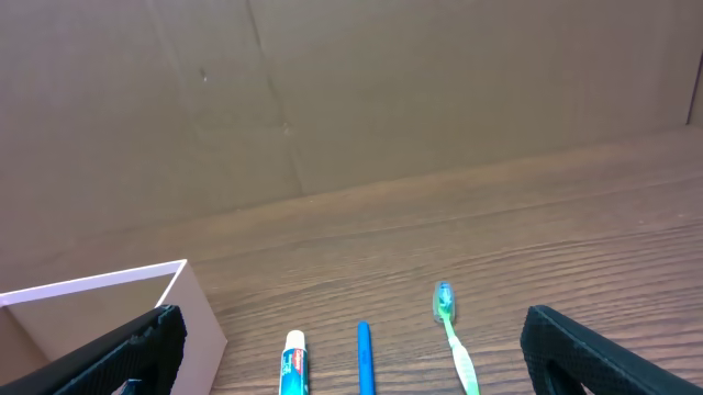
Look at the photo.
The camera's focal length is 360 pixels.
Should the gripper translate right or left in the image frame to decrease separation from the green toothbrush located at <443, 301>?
Right.
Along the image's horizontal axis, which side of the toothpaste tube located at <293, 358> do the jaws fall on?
Right.
